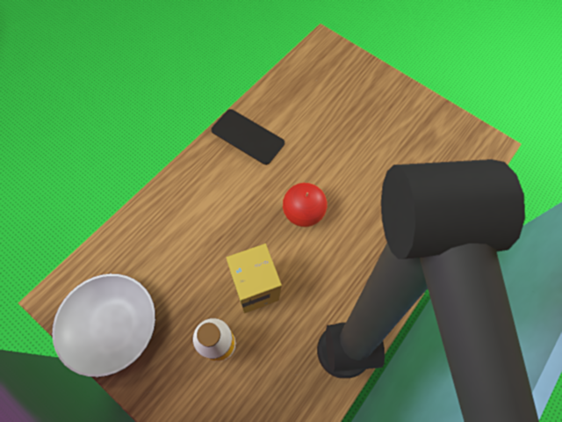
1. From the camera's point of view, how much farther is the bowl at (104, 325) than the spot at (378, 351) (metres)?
Approximately 0.114 meters.
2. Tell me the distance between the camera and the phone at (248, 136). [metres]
0.799 meters or so.
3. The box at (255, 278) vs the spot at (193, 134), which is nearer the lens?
Going with the box at (255, 278).
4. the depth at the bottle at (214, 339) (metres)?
I'd estimate 0.516 meters.
